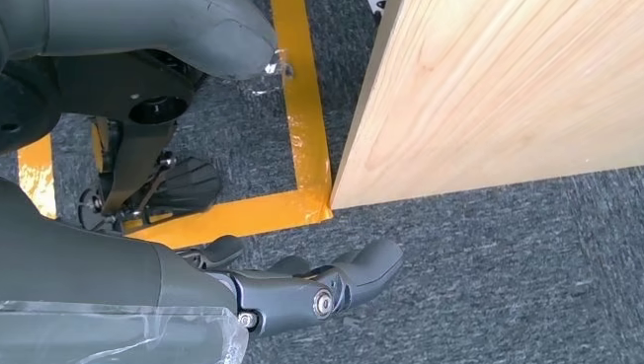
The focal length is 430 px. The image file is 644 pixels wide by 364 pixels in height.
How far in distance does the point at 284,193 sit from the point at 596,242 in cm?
50.6

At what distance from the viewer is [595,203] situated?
73.0 cm

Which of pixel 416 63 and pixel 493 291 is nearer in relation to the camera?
pixel 416 63

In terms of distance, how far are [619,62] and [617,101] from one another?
91 mm

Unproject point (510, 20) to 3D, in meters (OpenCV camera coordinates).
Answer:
(0.088, -0.076, 0.209)

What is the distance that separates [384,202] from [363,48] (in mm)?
277

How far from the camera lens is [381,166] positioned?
0.453 metres

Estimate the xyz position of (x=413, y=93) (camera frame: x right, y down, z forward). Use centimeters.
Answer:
(5.7, -5.6, 27.6)

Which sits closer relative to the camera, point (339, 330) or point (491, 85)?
point (491, 85)

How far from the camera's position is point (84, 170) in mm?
698

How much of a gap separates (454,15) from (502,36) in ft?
0.130

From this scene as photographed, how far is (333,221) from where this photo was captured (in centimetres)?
70.2

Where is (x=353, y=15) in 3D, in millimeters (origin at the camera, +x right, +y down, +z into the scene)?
(54, -299, 778)

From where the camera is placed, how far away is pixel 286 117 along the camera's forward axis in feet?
2.406

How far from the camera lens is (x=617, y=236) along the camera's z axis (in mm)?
720

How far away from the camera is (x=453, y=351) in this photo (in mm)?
668

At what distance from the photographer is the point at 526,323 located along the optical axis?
2.240 ft

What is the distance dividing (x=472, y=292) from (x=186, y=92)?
1.815 ft

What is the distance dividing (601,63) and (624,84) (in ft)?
0.207

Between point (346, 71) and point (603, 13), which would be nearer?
point (603, 13)

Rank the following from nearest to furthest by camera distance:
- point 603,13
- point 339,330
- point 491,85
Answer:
point 603,13, point 491,85, point 339,330

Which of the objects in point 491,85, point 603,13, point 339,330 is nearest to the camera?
point 603,13

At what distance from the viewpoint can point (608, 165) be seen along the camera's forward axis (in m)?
0.681
